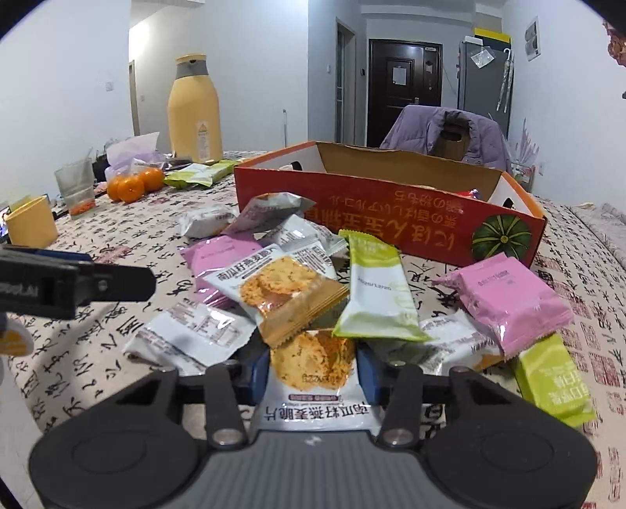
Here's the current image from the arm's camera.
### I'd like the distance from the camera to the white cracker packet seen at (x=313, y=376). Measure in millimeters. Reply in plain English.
The z-distance from the camera to the white cracker packet seen at (x=313, y=376) is 121mm.

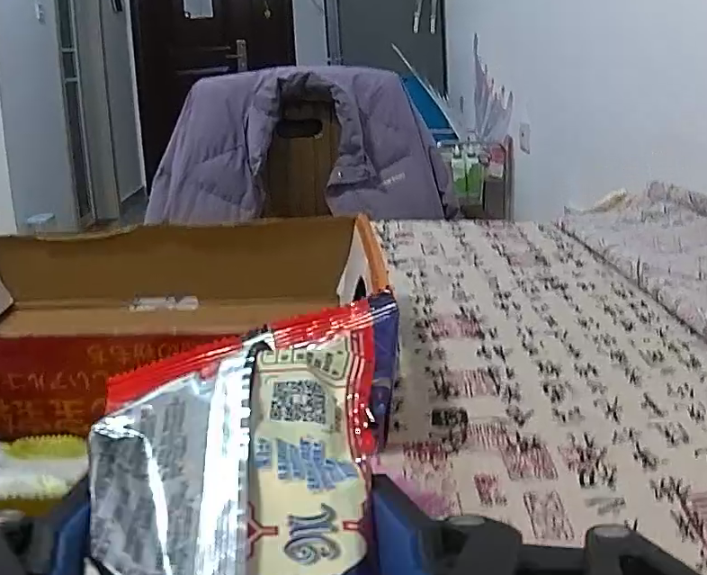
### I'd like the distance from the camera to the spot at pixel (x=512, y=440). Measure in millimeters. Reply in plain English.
The z-distance from the camera to the spot at pixel (x=512, y=440) is 350mm.

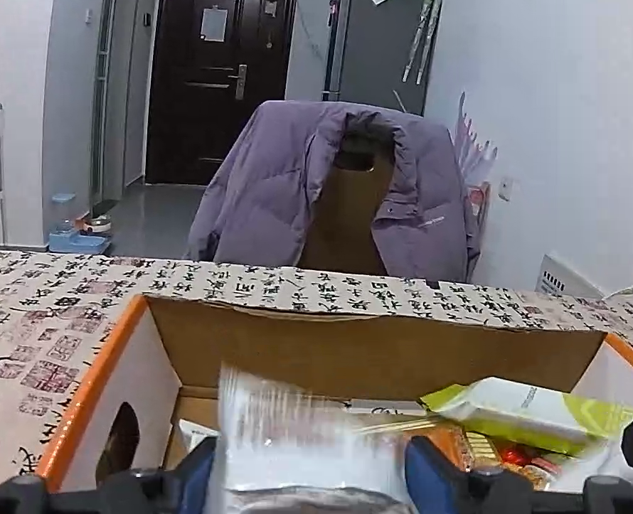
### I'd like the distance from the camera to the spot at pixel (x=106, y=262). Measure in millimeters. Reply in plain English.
The z-distance from the camera to the spot at pixel (x=106, y=262) is 567mm.

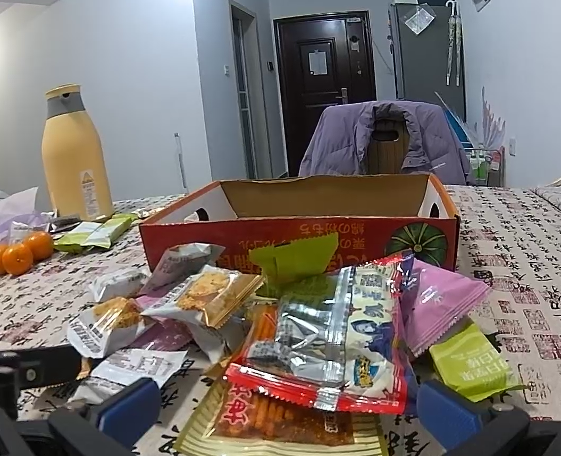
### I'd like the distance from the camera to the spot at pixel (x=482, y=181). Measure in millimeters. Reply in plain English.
The z-distance from the camera to the spot at pixel (x=482, y=181) is 1912mm.

